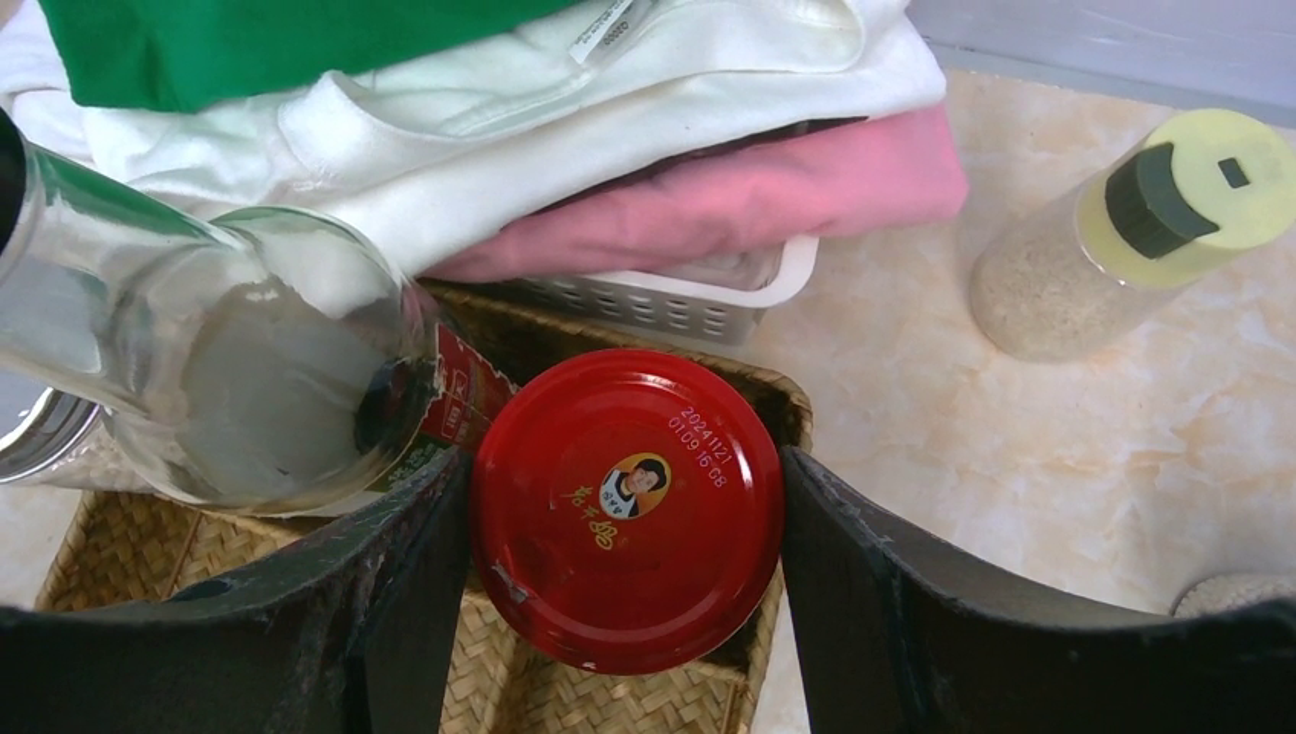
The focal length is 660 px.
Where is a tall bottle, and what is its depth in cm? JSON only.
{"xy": [240, 329], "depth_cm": 11.0}
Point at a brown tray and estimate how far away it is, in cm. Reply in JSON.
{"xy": [145, 546], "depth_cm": 27.1}
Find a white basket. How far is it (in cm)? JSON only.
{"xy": [668, 294], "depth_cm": 22.6}
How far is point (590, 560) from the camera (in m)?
0.126
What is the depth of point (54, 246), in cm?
7.8
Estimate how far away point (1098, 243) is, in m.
0.217
